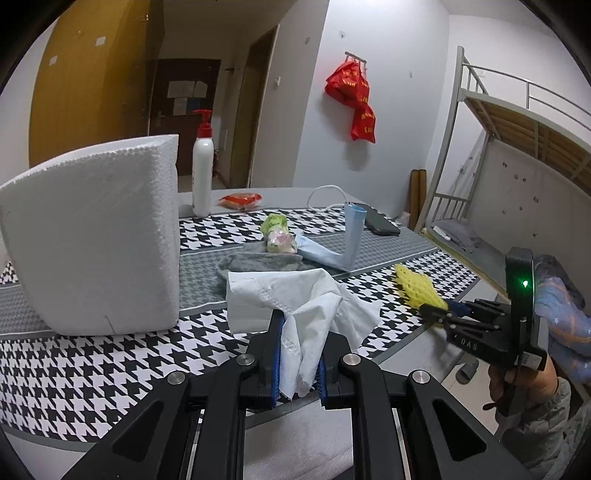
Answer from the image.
Looking at point <342, 83> and point <167, 311>, the one further back is point <342, 83>.
The distance from the camera to point <299, 194> is 0.611 metres.
The z-distance from the camera to point <240, 276> is 0.122 metres.
The estimated depth of point <375, 268> from the camera is 0.345 metres.
